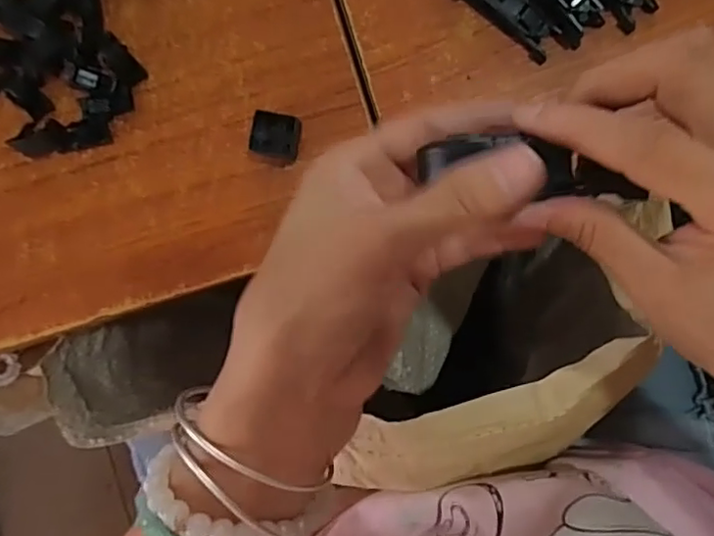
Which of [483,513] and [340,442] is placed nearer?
[340,442]

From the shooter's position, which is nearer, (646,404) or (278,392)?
(278,392)

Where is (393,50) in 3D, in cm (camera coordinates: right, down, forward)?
(1.8, -10.7, 29.1)

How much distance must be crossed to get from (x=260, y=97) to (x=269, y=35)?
0.100 feet

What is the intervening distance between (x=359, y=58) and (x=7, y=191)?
0.590ft

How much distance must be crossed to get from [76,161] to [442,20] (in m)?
0.19

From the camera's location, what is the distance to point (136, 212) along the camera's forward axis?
1.013 feet

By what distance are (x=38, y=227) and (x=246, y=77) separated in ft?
0.40

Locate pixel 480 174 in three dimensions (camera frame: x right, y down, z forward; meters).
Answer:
(0.037, -0.028, 0.173)

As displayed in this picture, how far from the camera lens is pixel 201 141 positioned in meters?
0.31

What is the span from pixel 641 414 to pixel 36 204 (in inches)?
14.73

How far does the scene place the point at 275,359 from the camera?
179mm

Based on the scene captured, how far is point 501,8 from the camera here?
27.7 centimetres

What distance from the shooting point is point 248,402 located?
0.19m

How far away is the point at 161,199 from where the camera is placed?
0.31 meters

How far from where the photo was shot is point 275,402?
0.19m

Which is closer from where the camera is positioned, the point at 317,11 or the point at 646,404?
the point at 317,11

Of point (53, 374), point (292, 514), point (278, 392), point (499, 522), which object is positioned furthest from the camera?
point (53, 374)

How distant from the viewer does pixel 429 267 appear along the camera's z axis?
0.23m

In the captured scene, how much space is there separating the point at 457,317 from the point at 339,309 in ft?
0.79

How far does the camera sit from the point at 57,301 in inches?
12.44

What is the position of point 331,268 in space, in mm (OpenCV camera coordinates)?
(-6, 0, 176)

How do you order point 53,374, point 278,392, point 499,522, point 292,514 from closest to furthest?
1. point 278,392
2. point 292,514
3. point 499,522
4. point 53,374
